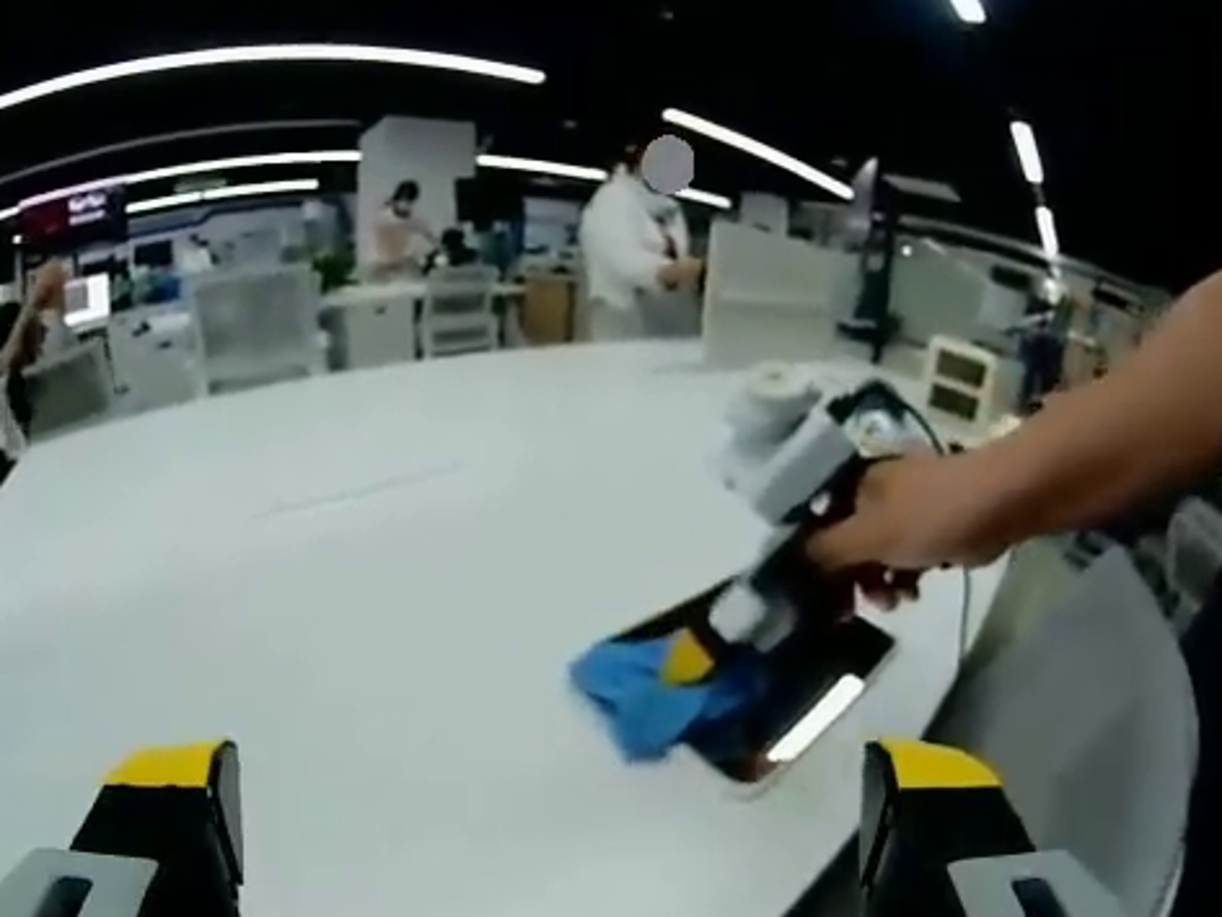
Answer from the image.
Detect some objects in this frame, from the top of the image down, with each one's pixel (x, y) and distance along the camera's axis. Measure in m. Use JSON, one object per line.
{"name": "computer monitor", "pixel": [485, 200], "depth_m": 3.906}
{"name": "computer monitor", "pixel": [159, 255], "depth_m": 4.160}
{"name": "green potted plant", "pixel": [335, 268], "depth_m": 3.175}
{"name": "computer monitor", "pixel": [86, 299], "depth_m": 1.973}
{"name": "gray office chair", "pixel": [459, 317], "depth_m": 3.268}
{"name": "gray office chair", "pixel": [252, 327], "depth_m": 1.694}
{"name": "white tape roll", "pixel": [772, 397], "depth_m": 0.260}
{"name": "black tray", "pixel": [809, 664], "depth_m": 0.374}
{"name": "blue cloth", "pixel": [648, 716], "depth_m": 0.319}

